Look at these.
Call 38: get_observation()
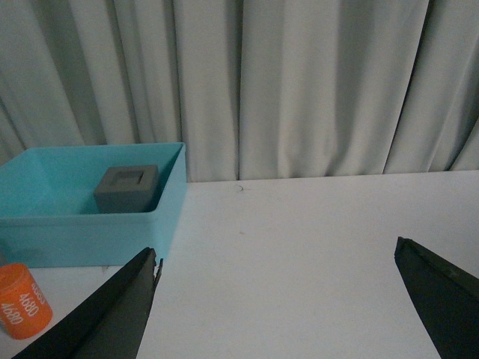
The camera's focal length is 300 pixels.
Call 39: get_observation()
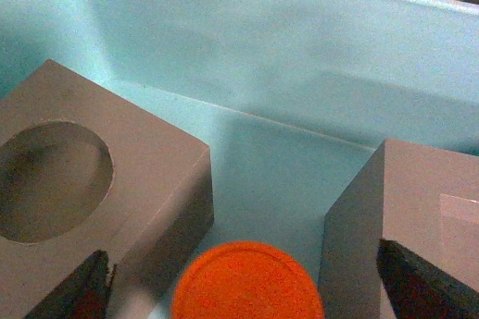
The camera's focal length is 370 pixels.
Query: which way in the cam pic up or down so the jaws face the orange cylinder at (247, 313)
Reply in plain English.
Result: In the gripper's camera frame, the direction toward the orange cylinder at (247, 313) is down.
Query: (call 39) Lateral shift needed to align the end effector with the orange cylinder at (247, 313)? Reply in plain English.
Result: The off-center distance of the orange cylinder at (247, 313) from the gripper centerline is 0.8 cm right.
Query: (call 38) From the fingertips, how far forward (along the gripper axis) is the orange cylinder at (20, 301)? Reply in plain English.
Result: Only counting the approach direction, the orange cylinder at (20, 301) is forward of the fingertip plane by 14.4 cm.
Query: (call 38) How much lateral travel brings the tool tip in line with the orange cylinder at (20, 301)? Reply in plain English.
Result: Seen from the wrist camera, the orange cylinder at (20, 301) is offset from the fingertips by 25.5 cm left.
